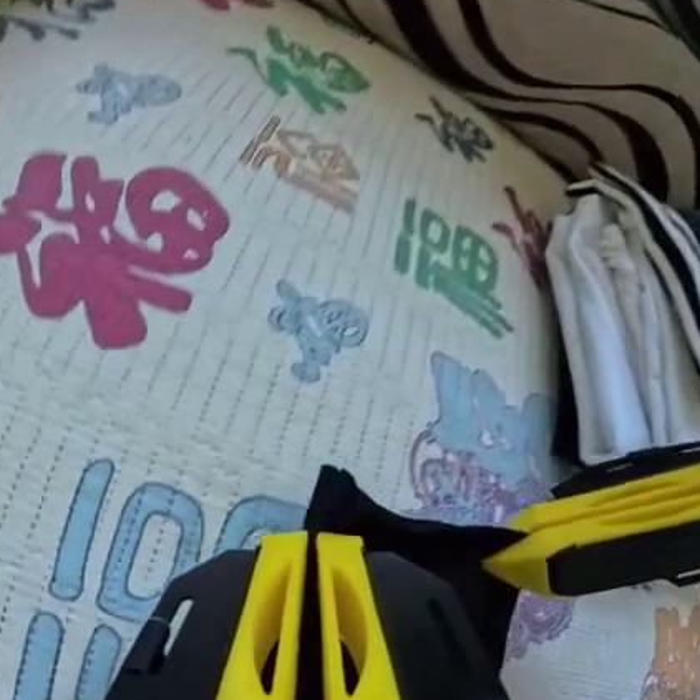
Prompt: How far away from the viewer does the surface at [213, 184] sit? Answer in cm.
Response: 26.4 cm

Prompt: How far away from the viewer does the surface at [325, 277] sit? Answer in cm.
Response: 26.9 cm

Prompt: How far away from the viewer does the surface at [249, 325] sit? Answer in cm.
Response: 23.4 cm

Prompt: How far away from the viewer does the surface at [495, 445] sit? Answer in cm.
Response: 27.6 cm

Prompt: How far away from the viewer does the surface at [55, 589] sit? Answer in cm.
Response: 14.2 cm

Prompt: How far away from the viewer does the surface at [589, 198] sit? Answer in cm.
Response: 36.3 cm

